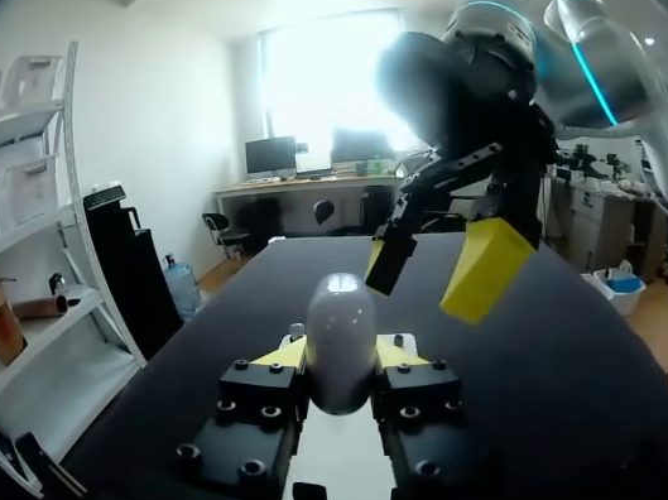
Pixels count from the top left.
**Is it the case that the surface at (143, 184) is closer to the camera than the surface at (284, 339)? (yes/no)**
No.

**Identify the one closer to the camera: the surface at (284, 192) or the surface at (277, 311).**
surface at (277, 311)

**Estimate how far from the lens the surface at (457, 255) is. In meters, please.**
0.48

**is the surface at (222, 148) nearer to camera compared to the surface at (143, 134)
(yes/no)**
No.

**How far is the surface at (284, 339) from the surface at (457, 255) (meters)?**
0.36

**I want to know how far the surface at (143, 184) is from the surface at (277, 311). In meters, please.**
1.82

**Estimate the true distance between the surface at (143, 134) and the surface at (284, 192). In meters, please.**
1.41

